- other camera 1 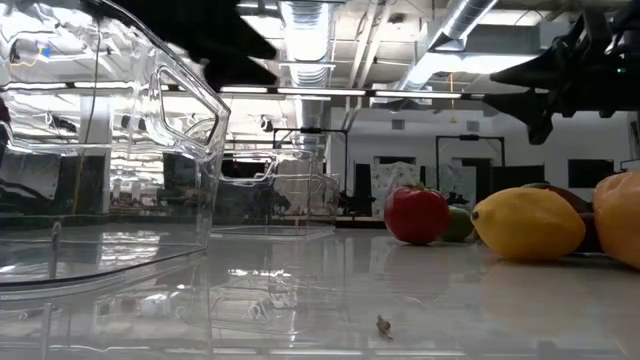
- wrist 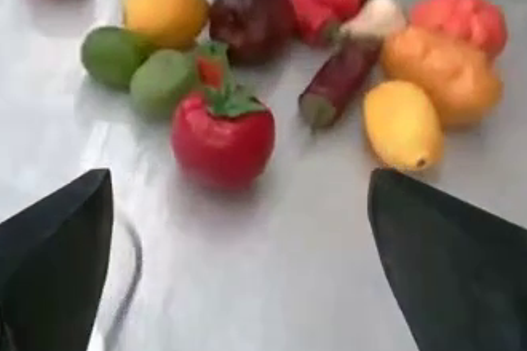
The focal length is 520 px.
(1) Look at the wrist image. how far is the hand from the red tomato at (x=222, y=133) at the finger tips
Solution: 20.8 cm
